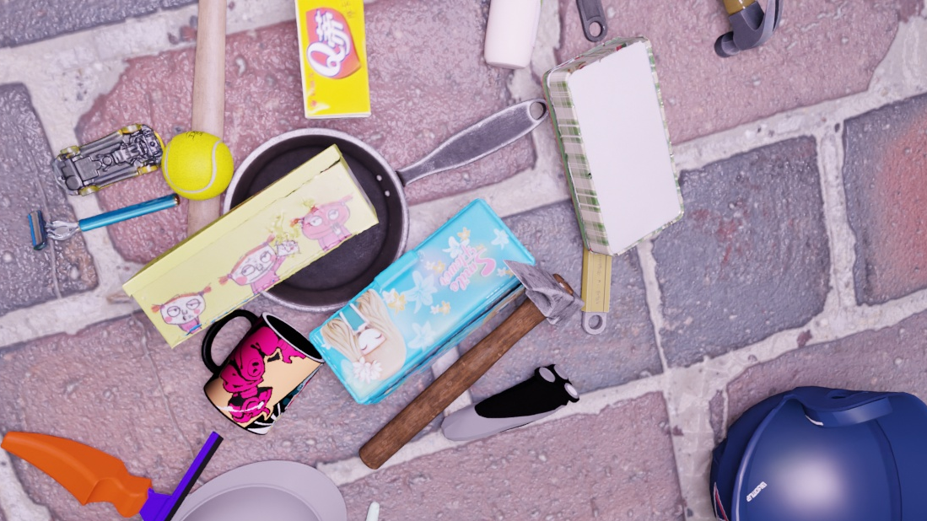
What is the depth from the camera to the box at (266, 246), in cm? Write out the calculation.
Edges: (145, 314), (357, 181)
Actual size parallel to the image plane ≈ 23.1 cm
Size in pixels = √((357 - 145)² + (314 - 181)²) = 250 px
Focal length ≈ 770 px
Depth = focal length · actual size / size in pixels = 770 · 23.1 / 250 = 71.1 cm
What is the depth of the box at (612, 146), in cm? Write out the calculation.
Edges: (591, 48), (635, 244)
Actual size parallel to the image plane ≈ 20.9 cm
Size in pixels = √((635 - 591)² + (244 - 48)²) = 201 px
Depth = focal length · actual size / size in pixels = 770 · 20.9 / 201 = 80.1 cm
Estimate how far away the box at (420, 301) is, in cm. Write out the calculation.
Edges: (335, 375), (513, 233)
Actual size parallel to the image plane ≈ 24.2 cm
Size in pixels = √((513 - 335)² + (375 - 233)²) = 228 px
Depth = focal length · actual size / size in pixels = 770 · 24.2 / 228 = 81.7 cm
